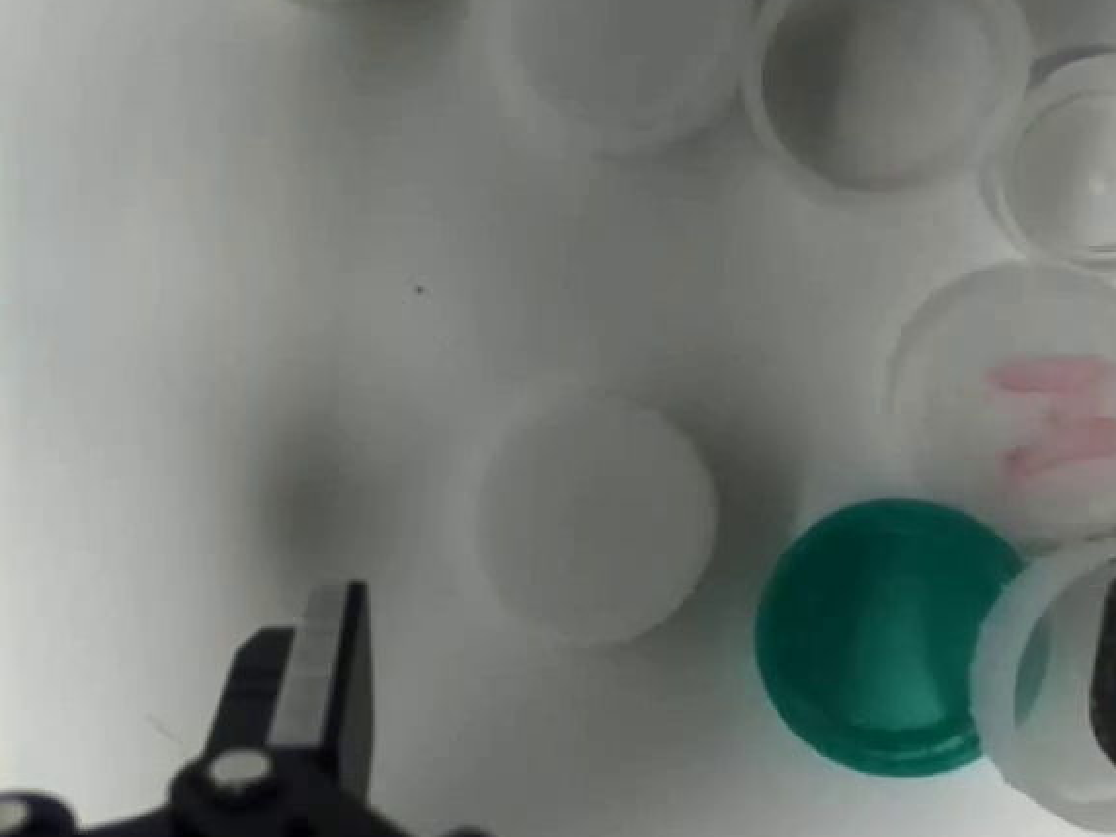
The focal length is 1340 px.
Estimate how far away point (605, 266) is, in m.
0.212
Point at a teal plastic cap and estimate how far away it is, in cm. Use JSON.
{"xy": [880, 590], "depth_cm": 19.7}
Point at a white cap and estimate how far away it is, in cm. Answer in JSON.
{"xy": [596, 512], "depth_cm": 20.4}
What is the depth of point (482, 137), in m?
0.216
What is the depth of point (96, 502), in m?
0.225
